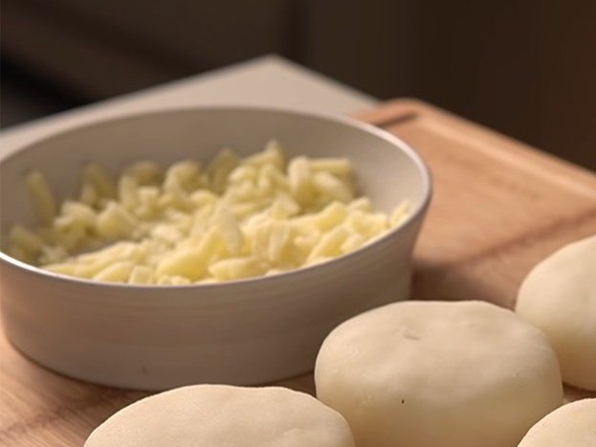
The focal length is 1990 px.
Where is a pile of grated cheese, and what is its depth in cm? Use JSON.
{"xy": [203, 221], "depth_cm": 62.7}
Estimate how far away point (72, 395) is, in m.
0.586
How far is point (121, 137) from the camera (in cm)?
67.5
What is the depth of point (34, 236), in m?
0.630
